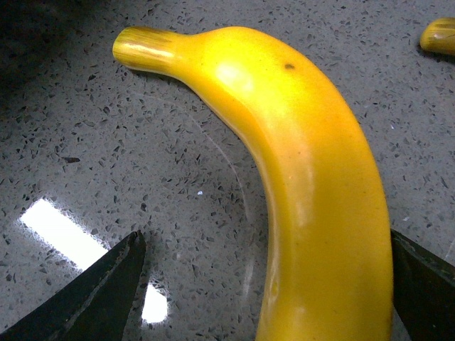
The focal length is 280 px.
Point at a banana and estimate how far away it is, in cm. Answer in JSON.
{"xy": [438, 35], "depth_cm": 13.7}
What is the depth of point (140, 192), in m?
0.114
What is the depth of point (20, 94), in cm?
11.5
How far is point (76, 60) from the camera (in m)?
0.123
